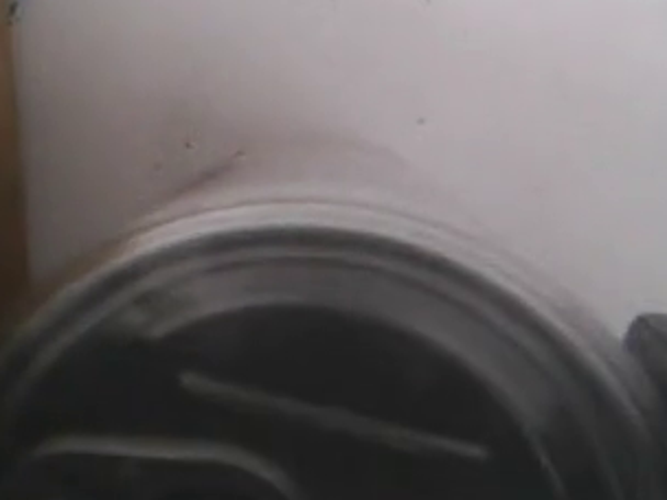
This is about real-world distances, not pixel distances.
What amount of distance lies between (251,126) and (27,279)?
55 millimetres

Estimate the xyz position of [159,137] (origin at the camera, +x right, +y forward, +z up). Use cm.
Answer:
(-3.6, 21.8, 2.3)

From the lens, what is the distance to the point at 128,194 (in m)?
0.219

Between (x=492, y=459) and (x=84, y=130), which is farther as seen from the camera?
(x=84, y=130)

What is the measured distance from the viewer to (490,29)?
0.216 meters

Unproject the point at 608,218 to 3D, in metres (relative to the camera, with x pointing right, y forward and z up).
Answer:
(0.055, 0.221, 0.007)

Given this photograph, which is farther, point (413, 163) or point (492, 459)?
point (413, 163)

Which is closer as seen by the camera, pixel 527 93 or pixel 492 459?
pixel 492 459

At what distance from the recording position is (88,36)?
21.5 centimetres

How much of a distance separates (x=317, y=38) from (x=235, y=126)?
24 millimetres

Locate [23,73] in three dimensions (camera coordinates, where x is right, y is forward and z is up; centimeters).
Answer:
(-6.3, 21.6, 3.6)

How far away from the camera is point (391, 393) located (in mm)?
93

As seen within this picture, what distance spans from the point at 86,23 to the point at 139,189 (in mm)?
36

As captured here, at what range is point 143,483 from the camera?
9.1 centimetres

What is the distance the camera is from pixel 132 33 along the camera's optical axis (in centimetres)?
21.5

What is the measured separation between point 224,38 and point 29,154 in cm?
4.7

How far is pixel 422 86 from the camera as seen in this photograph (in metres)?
0.217

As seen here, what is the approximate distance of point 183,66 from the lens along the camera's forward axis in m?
0.216

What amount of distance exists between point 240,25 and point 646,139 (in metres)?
0.084

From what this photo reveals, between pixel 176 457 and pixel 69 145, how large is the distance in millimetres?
138

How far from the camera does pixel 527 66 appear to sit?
0.217 metres
